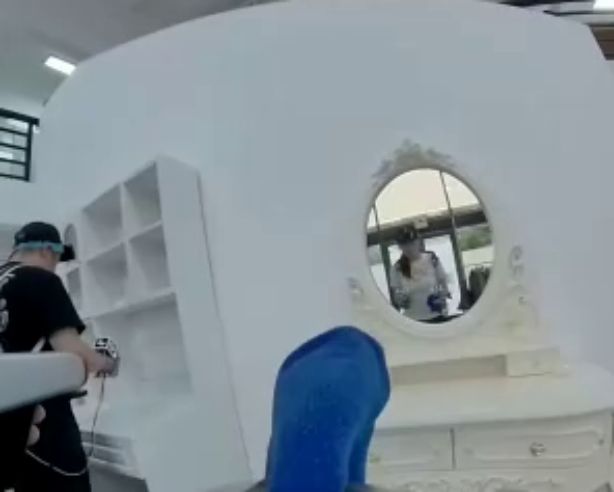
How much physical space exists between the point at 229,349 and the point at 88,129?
2030mm

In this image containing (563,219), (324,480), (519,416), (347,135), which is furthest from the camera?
(347,135)

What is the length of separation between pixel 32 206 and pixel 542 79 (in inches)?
147.47

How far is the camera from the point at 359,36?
131.3 cm

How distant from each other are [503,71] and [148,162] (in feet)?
4.995

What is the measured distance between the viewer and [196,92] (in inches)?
64.98

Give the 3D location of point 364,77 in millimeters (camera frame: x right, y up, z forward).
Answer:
(232, 702, 1273)

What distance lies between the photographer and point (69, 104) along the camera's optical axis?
2.329m

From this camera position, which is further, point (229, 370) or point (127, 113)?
point (127, 113)

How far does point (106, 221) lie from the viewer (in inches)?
64.50

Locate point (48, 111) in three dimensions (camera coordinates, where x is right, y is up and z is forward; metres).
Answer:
(-2.444, 1.443, 2.537)

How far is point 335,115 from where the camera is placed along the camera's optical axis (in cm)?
129.9

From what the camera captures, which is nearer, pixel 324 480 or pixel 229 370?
pixel 324 480

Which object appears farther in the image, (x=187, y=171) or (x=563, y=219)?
(x=187, y=171)

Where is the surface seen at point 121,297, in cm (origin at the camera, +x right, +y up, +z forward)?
(-105.8, -25.6, 160.7)

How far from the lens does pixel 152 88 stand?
182.5cm

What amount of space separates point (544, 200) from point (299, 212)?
913 millimetres

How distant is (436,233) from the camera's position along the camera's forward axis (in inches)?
43.72

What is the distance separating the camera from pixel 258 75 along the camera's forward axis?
148.9 cm

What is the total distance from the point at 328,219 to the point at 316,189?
13.5cm

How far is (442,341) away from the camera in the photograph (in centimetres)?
100.7

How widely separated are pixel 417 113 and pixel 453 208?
15.33 inches

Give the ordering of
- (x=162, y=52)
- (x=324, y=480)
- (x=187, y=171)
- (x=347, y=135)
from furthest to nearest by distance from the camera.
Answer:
(x=162, y=52) > (x=187, y=171) > (x=347, y=135) > (x=324, y=480)
